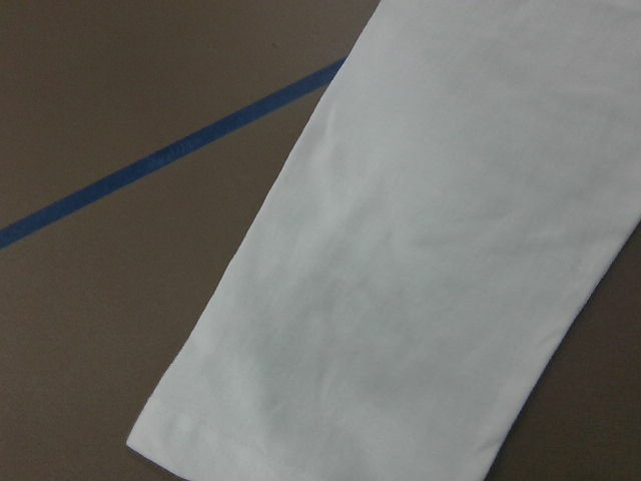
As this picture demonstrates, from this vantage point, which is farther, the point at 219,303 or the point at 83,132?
the point at 83,132

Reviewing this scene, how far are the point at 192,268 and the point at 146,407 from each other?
62 millimetres

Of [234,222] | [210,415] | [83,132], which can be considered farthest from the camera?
[83,132]

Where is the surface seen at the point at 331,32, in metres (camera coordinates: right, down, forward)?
(0.005, -0.116, 0.256)

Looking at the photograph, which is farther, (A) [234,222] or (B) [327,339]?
(A) [234,222]

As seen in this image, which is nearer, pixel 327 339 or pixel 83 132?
pixel 327 339

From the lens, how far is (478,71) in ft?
0.794

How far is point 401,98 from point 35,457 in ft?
0.757

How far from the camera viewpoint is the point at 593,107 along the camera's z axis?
0.761 ft

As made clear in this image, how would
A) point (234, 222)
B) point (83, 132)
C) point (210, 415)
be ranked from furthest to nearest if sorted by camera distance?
1. point (83, 132)
2. point (234, 222)
3. point (210, 415)

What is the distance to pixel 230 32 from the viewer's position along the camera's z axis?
25.9cm

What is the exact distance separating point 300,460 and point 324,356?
0.135 feet

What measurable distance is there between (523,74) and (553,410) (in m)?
0.163

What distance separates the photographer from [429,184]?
0.221 metres

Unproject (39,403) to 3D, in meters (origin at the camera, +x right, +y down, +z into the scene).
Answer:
(-0.119, 0.068, 0.195)

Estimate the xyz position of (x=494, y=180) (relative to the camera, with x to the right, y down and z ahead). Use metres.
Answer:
(0.082, -0.029, 0.221)

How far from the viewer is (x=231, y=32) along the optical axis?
0.259 meters

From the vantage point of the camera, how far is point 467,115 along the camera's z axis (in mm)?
233

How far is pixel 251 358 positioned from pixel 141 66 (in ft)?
0.557

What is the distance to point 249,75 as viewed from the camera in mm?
248

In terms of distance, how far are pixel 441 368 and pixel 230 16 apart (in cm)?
21.8

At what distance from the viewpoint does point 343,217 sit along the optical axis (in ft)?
0.714

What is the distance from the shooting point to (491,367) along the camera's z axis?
0.192 meters
